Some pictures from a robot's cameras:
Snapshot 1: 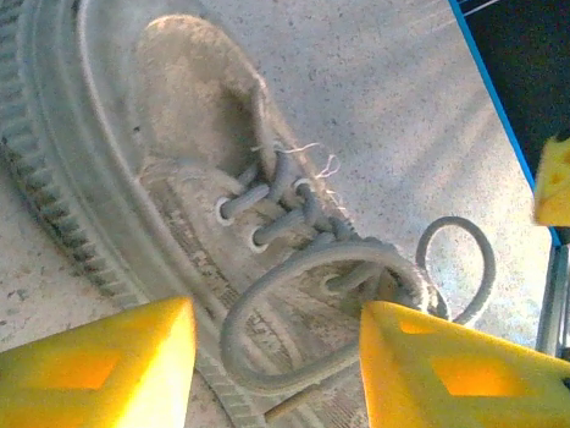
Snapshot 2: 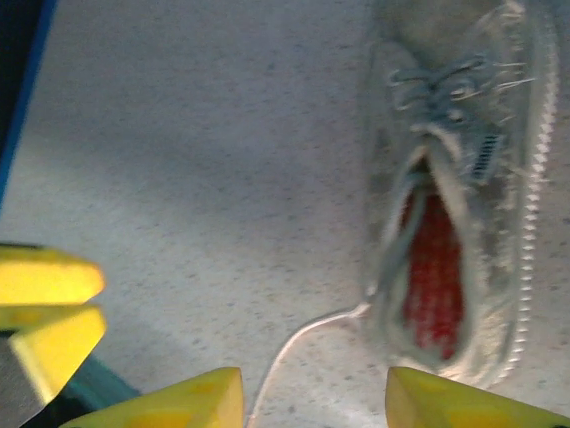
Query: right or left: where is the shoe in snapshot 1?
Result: left
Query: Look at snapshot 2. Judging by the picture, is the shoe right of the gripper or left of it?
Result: right
